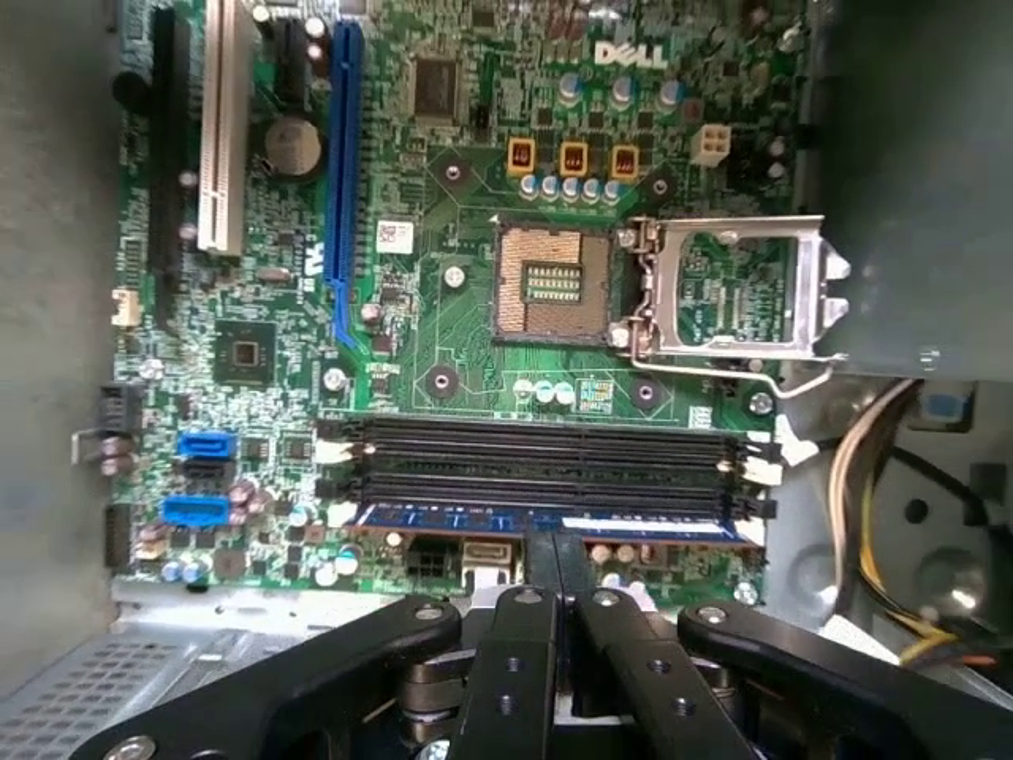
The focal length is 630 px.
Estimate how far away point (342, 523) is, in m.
0.211
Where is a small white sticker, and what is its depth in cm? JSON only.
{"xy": [396, 236], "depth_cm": 22.4}
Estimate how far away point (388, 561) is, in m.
0.232
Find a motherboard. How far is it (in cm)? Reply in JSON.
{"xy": [382, 281], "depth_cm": 22.5}
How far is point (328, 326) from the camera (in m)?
0.226
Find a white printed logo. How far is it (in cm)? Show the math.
Pixel: (641, 56)
Opposite edges: (596, 53), (664, 57)
Span in pixels = √((664 - 596)² + (57 - 53)²) = 68 px
Physical span ≈ 2.5 cm
Distance from the camera = focal length · physical span / span in pixels = 630 · 2.5 / 68 = 23.2 cm
